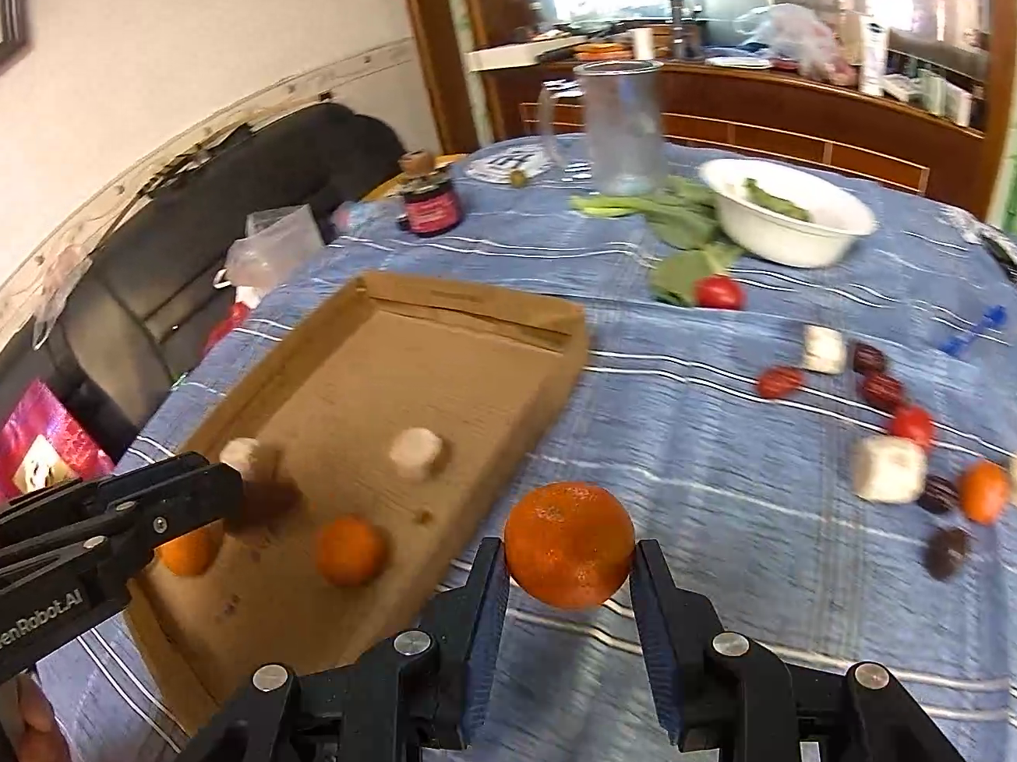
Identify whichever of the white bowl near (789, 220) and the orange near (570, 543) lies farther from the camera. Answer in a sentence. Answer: From the camera's viewpoint, the farther of the white bowl near (789, 220) and the orange near (570, 543) is the white bowl.
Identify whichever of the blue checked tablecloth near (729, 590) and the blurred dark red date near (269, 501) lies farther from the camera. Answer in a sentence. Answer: From the camera's viewpoint, the farther of the blue checked tablecloth near (729, 590) and the blurred dark red date near (269, 501) is the blurred dark red date.
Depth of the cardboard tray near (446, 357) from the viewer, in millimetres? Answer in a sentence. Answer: Along the camera's viewing axis, the cardboard tray near (446, 357) is 316 mm out.
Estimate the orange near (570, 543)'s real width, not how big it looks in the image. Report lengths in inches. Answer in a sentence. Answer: The physical width of the orange near (570, 543) comes out to 1.3 in.
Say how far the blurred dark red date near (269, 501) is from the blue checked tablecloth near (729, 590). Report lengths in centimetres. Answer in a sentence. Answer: The real-world distance between the blurred dark red date near (269, 501) and the blue checked tablecloth near (729, 590) is approximately 26.1 cm.
